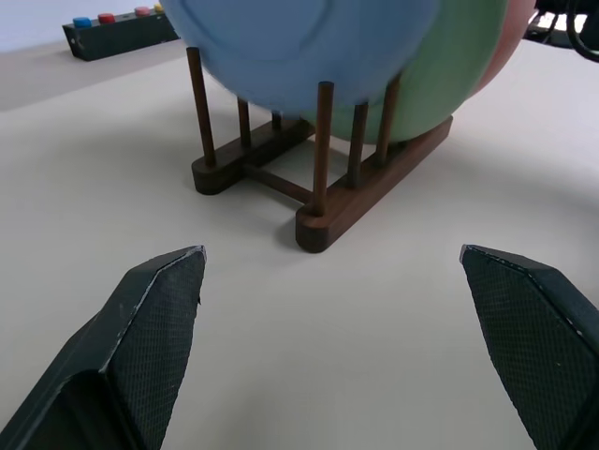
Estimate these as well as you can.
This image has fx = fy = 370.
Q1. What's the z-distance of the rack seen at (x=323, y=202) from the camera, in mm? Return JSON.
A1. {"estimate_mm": 223}

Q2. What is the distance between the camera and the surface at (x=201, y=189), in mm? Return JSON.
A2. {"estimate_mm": 273}

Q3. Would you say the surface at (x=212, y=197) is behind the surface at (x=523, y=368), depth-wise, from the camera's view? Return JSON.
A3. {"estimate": true}

